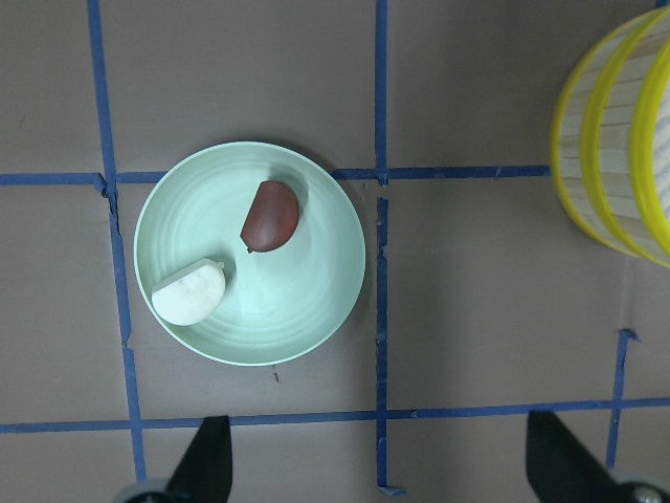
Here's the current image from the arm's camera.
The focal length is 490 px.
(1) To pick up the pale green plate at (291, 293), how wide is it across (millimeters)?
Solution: 200mm
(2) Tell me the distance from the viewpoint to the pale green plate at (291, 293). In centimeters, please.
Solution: 45.6cm
